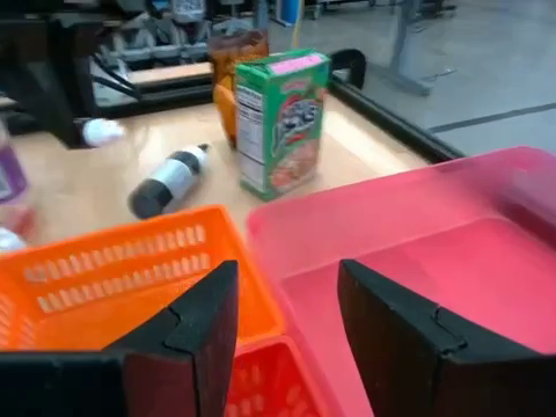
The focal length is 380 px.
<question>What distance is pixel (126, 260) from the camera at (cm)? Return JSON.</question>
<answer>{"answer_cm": 25.1}</answer>
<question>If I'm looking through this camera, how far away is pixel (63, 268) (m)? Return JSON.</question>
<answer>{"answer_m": 0.235}</answer>
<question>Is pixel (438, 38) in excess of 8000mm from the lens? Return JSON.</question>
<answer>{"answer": false}</answer>
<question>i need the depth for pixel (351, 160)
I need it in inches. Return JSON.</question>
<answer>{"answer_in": 16.7}</answer>
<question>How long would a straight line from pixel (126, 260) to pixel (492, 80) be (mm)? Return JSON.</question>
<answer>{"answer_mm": 3340}</answer>
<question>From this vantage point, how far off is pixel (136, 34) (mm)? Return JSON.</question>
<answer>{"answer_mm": 1873}</answer>
